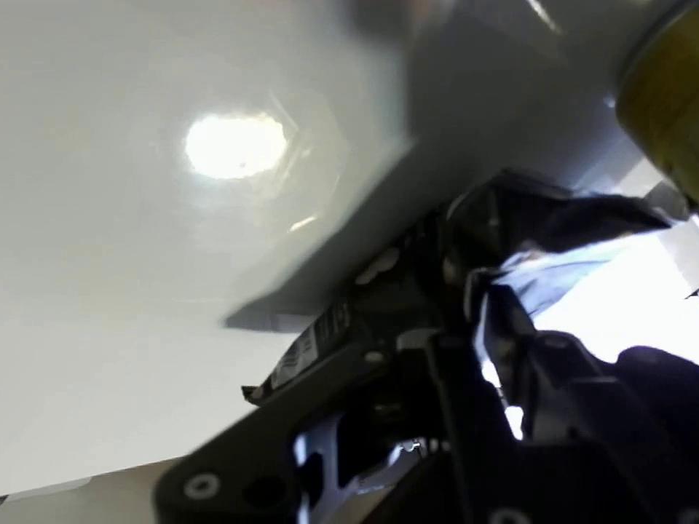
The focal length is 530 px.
Between the point at <406, 168> and the dark packet near <405, 291>, the distance is 40 millimeters.
Taking depth into account, the point at <65, 68> and the point at <392, 196> are 102 millimeters apart.
The dark packet near <405, 291> is at a depth of 174 millimeters.
The range from the camera to the point at <65, 68> is 116 millimeters.
Between the point at <46, 365> and the point at <406, 168>, the nearer to the camera turns out to be the point at <406, 168>.
Along the camera's viewing axis, the point at <415, 355> is 125 millimeters out.
